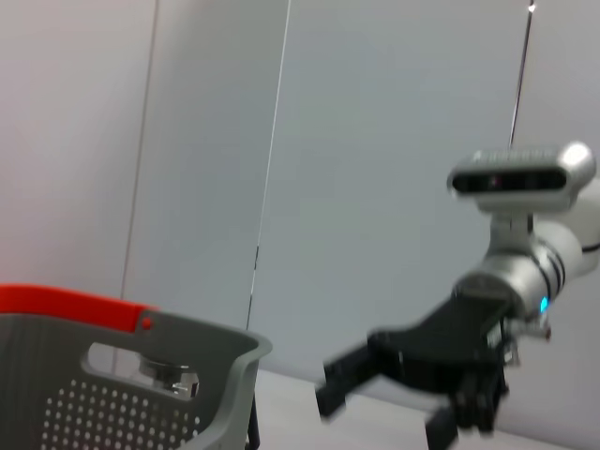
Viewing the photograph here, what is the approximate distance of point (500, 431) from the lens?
2.713ft

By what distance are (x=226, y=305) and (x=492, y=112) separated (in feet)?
1.742

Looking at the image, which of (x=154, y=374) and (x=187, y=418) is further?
(x=154, y=374)

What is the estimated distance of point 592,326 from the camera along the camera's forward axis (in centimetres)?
80.2

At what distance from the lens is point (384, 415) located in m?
0.823

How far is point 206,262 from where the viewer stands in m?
1.005

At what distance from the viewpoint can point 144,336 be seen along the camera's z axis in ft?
1.489

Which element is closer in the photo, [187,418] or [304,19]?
[187,418]

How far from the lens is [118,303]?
1.531ft

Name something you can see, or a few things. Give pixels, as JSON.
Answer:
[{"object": "bin", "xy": [141, 376]}]

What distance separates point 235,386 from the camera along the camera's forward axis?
1.103 feet

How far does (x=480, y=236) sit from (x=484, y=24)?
1.058ft

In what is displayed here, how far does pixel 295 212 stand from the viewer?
3.165 feet

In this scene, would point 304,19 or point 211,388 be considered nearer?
point 211,388

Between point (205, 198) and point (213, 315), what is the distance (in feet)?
0.676

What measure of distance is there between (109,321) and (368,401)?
52.2 centimetres

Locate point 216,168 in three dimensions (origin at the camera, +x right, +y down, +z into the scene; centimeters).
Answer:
(-13.7, -10.6, 100.2)

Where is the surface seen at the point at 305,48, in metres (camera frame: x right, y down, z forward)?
(0.019, -0.305, 0.966)
